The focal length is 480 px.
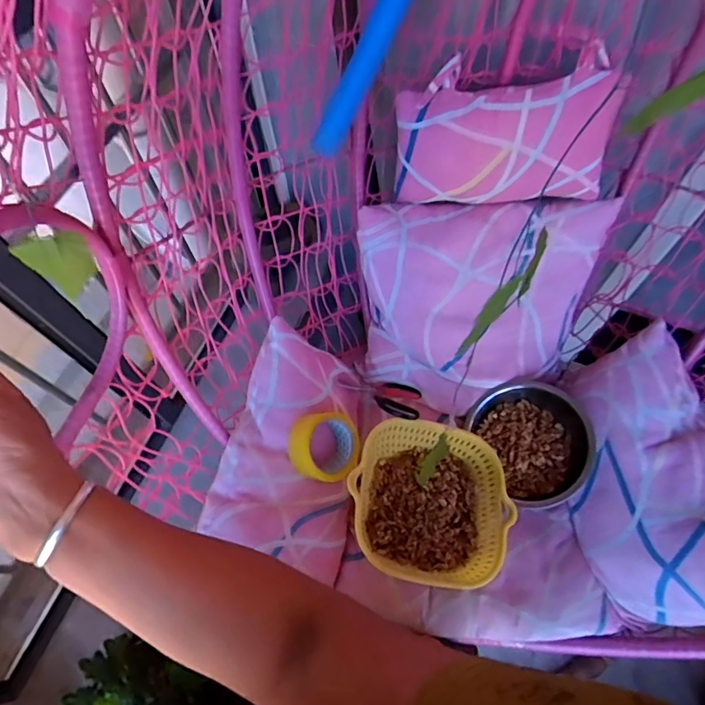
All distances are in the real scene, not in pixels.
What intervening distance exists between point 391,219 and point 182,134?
36.4 cm

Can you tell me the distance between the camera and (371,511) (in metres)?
0.777

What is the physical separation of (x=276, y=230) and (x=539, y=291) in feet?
1.492

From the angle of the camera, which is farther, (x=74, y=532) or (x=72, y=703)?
(x=72, y=703)

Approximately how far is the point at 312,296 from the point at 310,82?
13.81 inches

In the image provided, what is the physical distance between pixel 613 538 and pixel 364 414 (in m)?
0.428

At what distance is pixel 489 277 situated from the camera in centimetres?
80.5

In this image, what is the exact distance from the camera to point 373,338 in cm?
89.6

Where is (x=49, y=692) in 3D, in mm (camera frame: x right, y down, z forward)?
(-587, 658, 929)

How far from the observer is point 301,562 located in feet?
2.263

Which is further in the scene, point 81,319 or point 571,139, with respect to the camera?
point 81,319

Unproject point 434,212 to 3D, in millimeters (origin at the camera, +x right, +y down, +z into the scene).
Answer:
(138, -235, 809)

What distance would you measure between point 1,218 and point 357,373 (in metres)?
0.606

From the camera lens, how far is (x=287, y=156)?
2.411ft

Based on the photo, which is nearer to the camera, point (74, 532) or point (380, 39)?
point (74, 532)

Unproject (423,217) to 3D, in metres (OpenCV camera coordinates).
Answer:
(0.119, -0.226, 0.805)

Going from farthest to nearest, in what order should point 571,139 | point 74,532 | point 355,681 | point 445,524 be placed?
point 445,524 > point 571,139 > point 74,532 > point 355,681

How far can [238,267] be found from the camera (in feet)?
2.496

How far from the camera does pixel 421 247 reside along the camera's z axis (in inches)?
31.91

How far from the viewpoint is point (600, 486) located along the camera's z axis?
2.457 ft

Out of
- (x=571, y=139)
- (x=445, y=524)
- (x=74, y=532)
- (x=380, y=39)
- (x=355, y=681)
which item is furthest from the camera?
(x=445, y=524)

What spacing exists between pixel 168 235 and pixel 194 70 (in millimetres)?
190

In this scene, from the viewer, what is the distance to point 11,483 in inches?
11.50
